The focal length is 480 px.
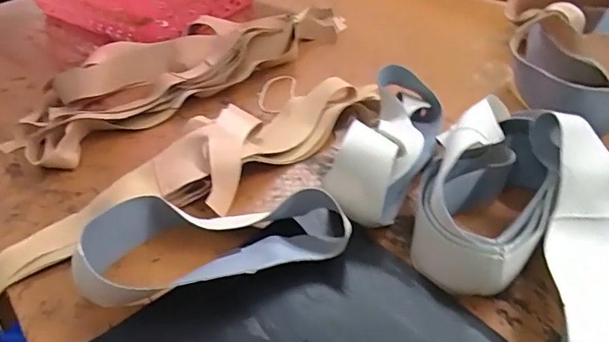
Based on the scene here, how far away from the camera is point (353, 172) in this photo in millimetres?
441

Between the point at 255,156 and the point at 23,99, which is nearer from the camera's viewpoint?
the point at 255,156

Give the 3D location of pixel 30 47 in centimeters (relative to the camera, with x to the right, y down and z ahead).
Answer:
(-46.7, -21.0, 81.5)

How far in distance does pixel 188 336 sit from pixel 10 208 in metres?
0.29

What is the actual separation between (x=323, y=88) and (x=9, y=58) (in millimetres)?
537

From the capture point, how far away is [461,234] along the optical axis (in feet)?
1.28

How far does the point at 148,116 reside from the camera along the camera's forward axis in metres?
0.64

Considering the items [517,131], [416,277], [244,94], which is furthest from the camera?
[244,94]

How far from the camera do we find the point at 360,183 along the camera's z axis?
1.456ft

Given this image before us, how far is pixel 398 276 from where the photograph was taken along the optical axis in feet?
1.39

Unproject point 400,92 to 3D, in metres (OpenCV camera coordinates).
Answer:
(0.122, -0.098, 0.605)

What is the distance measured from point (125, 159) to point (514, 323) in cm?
45.6

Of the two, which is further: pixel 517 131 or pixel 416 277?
pixel 517 131

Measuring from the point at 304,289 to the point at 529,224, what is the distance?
199 millimetres

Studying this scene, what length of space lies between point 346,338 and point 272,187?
8.23 inches

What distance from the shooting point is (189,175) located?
0.51 metres

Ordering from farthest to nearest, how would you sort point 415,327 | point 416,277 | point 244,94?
point 244,94 > point 416,277 > point 415,327

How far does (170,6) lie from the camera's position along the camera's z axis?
81.1 centimetres

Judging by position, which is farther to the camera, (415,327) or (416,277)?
(416,277)

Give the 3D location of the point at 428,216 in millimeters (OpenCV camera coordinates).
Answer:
(112, 41, 430)

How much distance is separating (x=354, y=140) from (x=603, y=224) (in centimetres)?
22.1

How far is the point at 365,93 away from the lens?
629 millimetres

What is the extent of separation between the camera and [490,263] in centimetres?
38.3
